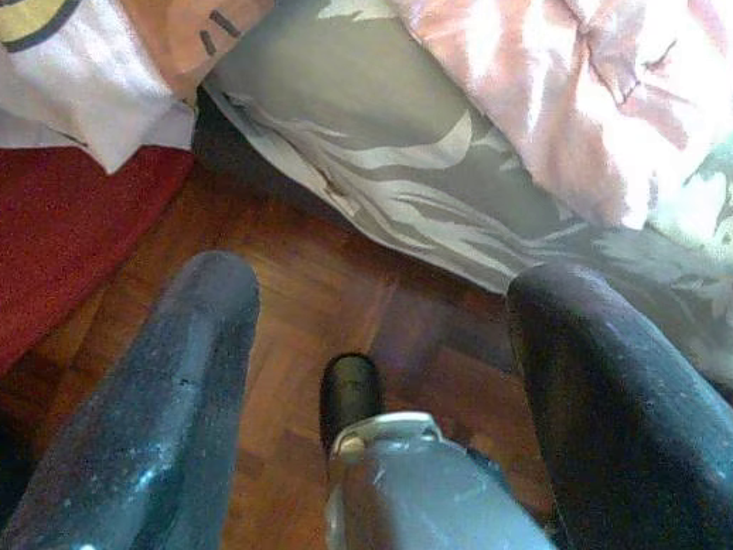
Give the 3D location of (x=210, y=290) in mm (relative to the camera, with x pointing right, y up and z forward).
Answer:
(-23, -2, 83)

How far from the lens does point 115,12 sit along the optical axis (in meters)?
0.212

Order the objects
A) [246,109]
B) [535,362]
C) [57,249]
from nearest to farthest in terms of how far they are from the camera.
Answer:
[535,362] → [246,109] → [57,249]

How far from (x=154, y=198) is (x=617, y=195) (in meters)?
0.478

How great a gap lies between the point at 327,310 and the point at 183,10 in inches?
17.95

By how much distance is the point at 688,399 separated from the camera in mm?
64

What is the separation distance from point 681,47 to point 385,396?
495 mm

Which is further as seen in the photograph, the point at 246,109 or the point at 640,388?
the point at 246,109

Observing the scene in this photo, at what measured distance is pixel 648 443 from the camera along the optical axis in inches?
2.51

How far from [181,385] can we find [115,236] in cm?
55.8

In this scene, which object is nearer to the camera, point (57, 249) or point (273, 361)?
point (57, 249)

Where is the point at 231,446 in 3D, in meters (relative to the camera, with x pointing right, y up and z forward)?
(-0.019, -0.024, 0.080)

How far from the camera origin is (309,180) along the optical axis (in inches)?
15.90

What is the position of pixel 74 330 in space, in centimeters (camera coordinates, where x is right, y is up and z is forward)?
(-33.4, -6.3, 63.0)

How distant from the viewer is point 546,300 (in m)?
0.090

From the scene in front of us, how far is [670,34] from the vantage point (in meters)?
0.218

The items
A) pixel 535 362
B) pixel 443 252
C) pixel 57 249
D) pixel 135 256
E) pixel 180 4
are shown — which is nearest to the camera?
pixel 535 362

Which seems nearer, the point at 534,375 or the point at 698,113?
the point at 534,375

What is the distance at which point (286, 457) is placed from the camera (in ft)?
2.103

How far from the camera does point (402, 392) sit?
2.131 feet

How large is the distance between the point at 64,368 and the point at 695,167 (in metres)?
0.637

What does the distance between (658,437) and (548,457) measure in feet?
0.102

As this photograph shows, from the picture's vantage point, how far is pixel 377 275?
64.9 centimetres
